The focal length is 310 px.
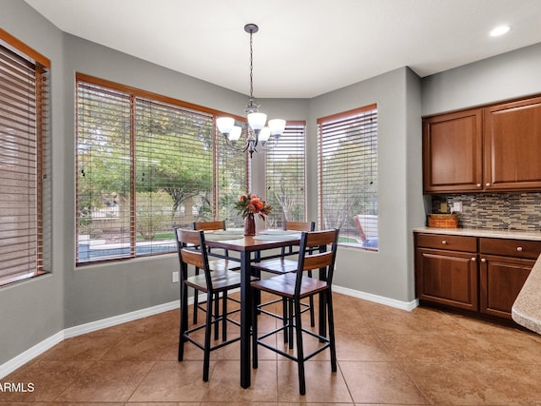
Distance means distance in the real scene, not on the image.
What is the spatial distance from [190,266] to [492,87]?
3.62 meters

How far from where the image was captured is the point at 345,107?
3853mm

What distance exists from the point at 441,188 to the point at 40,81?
396 centimetres

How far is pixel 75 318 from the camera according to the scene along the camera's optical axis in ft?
8.73

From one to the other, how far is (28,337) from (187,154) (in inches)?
83.9

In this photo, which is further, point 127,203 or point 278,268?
point 127,203

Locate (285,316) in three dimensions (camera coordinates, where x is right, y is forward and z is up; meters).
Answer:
(0.12, 2.38, -0.87)

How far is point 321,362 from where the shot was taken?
2.21 metres

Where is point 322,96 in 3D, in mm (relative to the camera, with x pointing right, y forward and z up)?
(698, 4110, 1421)

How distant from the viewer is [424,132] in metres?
3.57

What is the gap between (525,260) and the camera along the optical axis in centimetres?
270

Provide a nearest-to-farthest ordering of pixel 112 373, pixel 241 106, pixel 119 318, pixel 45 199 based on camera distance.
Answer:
1. pixel 112 373
2. pixel 45 199
3. pixel 119 318
4. pixel 241 106

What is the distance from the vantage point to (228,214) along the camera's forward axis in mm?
3888

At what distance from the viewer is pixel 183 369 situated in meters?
2.13

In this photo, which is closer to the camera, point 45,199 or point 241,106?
point 45,199

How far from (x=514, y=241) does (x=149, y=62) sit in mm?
3870

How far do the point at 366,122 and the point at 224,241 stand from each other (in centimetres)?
243

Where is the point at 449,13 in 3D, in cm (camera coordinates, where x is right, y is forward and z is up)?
(137, 236, 145)

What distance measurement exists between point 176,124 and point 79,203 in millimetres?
1284

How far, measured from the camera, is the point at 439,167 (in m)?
3.45

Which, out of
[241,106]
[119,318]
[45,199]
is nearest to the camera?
[45,199]

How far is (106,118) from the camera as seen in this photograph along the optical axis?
2890 mm

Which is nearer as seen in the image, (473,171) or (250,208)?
(250,208)
